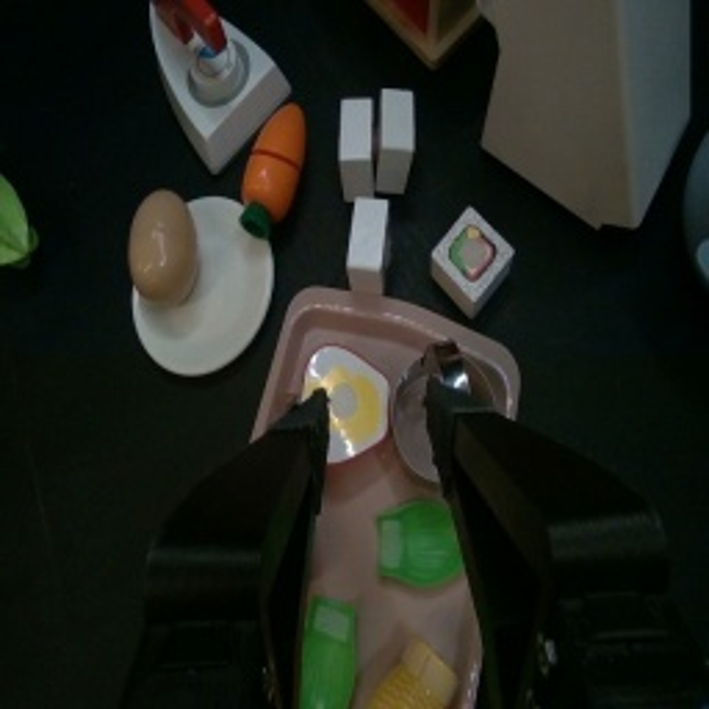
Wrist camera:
Using depth, how far is the spot at pixel (126, 292) from the spot near (167, 247)? Give it in m.

0.066 m.

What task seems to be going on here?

The gripper seems to be picking up or placing toy kitchen items on a tray.

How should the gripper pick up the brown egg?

It should close gently around the egg's sides, since the smooth, rounded surface could slip or roll.

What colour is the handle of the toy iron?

The handle of the toy iron is red.

